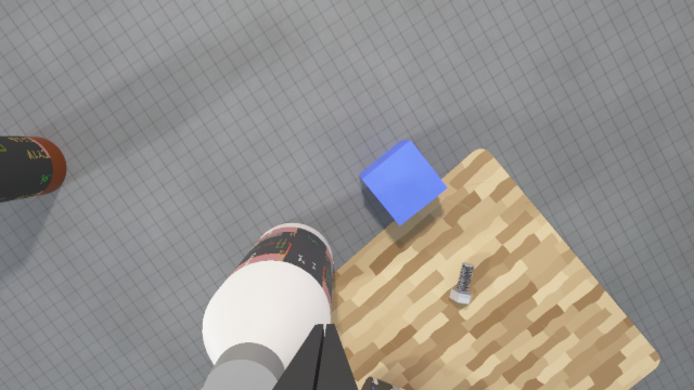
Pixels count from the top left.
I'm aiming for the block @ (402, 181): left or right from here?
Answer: Right
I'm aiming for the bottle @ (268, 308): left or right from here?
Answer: Left
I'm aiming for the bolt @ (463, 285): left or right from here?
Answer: Right
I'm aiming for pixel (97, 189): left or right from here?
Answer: Left
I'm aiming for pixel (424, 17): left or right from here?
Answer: Right
